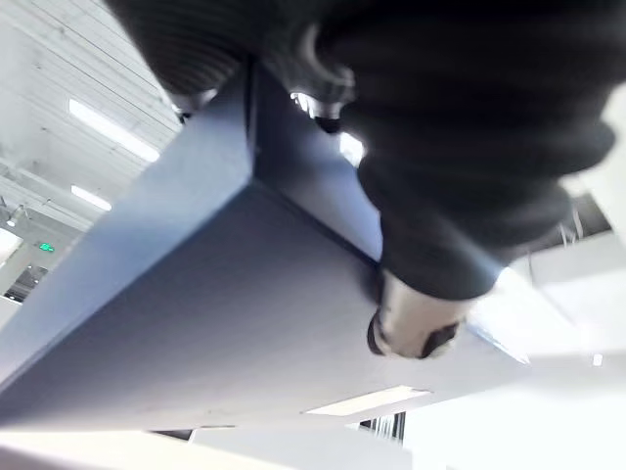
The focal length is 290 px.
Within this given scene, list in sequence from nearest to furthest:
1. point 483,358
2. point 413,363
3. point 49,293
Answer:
point 49,293, point 413,363, point 483,358

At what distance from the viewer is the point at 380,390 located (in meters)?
0.193

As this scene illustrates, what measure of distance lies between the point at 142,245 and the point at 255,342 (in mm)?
51

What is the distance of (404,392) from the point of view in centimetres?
20.9

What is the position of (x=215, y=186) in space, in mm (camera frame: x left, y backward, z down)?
(22, -62, -12)

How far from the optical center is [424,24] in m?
0.037

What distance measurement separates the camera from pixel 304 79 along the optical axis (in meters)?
0.073

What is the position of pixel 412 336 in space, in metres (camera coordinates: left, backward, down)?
(-0.026, -0.084, 0.026)

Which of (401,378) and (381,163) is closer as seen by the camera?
(381,163)

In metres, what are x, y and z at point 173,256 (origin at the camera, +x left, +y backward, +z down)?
(0.033, -0.066, 0.003)

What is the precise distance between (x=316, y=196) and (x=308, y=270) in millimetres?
20

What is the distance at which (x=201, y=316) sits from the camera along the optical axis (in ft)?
0.283

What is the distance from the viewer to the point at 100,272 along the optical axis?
9.0cm

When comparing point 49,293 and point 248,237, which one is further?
point 49,293

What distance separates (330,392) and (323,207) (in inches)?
5.80

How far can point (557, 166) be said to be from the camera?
0.154 feet

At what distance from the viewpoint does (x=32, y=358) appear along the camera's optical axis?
0.301 feet

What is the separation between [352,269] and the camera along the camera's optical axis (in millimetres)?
79

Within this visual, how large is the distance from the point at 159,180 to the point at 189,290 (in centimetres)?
3.9

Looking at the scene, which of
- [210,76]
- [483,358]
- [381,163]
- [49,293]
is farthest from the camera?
[483,358]

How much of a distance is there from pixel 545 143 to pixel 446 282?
3.2 cm

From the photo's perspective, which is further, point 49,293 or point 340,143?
point 49,293

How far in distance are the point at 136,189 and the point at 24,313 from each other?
0.291 ft
